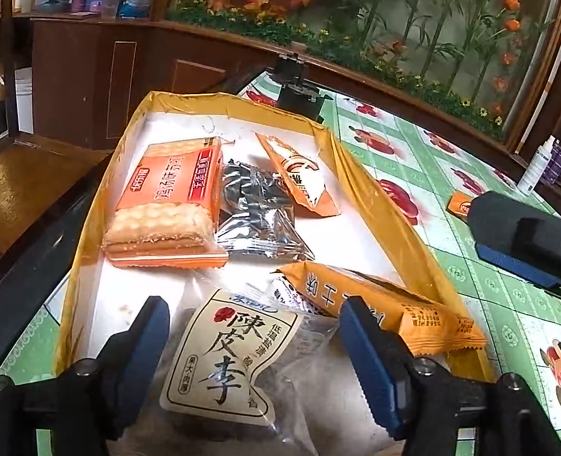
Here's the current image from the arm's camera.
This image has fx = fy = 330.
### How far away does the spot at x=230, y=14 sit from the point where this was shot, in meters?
Approximately 1.156 m.

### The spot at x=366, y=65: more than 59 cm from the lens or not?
yep

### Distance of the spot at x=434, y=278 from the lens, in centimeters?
I'd say 18.5 cm.

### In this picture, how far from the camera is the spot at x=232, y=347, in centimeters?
Approximately 11.2 cm.

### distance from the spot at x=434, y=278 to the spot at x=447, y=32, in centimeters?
Somewhere around 150.2 cm.

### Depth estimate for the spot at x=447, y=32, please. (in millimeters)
I'd estimate 1153 mm.

